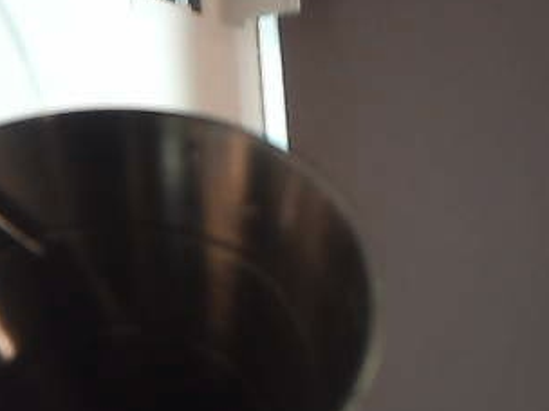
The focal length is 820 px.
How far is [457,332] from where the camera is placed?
50.2 cm

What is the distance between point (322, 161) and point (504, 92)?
0.394 feet

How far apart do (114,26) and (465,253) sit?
0.244m

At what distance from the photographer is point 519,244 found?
19.13 inches

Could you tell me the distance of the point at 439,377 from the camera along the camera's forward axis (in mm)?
506

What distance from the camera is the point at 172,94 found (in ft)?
1.583

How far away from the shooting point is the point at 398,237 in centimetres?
51.7

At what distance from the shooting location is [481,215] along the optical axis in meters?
0.495

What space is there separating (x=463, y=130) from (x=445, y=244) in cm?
6.9

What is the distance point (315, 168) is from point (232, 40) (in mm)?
105

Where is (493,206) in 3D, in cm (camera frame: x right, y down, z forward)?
(12.8, 0.1, 49.2)

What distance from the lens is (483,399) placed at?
49.6cm

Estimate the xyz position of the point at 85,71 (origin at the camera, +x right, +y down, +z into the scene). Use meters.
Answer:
(-0.096, -0.068, 0.412)

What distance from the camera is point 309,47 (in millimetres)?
545

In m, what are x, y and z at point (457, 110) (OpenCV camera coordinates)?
(0.110, -0.057, 0.501)

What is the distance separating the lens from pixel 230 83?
0.550m
